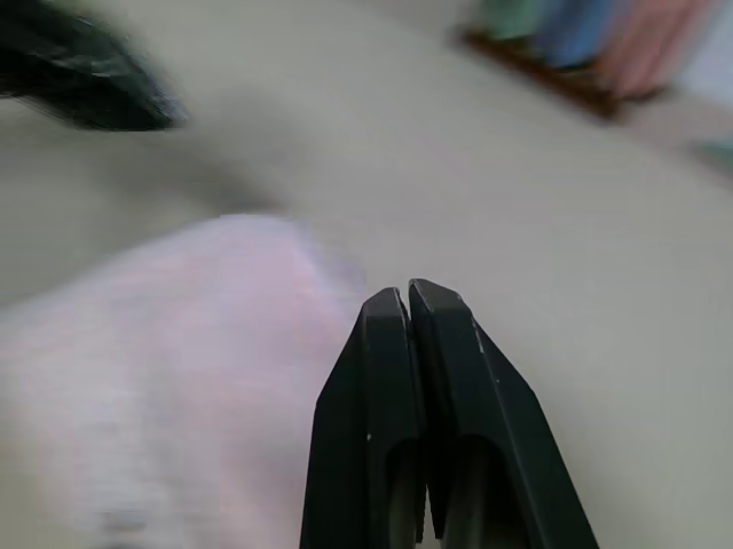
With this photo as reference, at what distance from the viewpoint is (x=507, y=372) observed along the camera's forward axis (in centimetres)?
6.8

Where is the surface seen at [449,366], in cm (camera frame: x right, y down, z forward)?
(1.3, 1.3, 6.5)

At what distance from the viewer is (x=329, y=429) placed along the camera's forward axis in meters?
0.063

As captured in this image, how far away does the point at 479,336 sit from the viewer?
0.233ft

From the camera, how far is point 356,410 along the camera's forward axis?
0.065 m

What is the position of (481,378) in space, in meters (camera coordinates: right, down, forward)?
(0.017, 0.015, 0.064)

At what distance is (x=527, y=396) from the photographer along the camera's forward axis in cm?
6.5

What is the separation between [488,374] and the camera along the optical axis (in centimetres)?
6.4

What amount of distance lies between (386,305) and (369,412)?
0.083 ft

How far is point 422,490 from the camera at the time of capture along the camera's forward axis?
0.063 m

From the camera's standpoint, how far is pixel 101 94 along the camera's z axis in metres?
0.146

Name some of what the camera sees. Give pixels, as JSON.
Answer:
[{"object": "towel", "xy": [173, 356]}]
